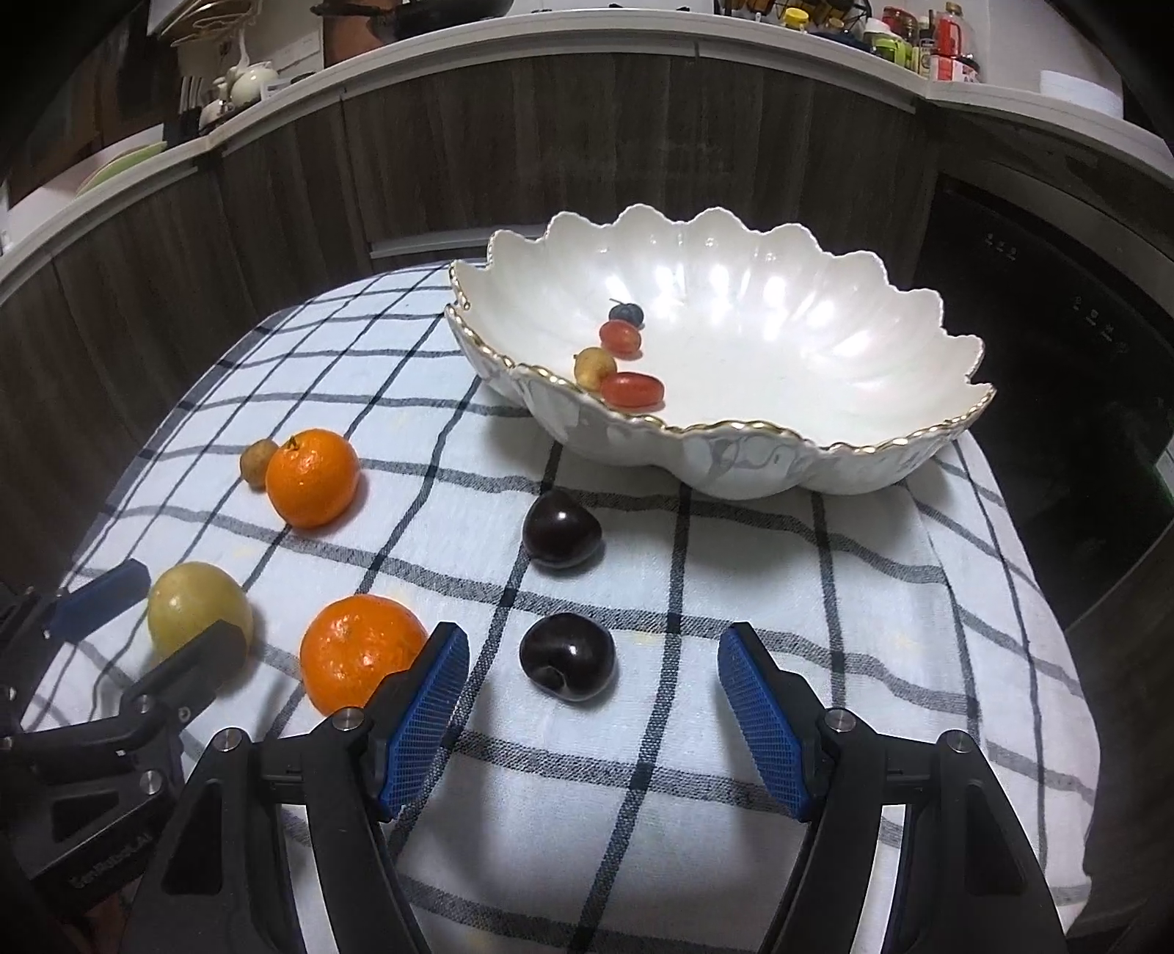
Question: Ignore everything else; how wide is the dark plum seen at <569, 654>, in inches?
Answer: The dark plum seen at <569, 654> is roughly 1.1 in across.

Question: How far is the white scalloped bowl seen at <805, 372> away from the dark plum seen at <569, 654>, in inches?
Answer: The dark plum seen at <569, 654> lies at a distance from the white scalloped bowl seen at <805, 372> of about 8.6 in.

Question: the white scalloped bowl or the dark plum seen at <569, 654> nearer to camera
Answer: In this photo, of the white scalloped bowl and the dark plum seen at <569, 654>, the one closer to the camera is the dark plum.

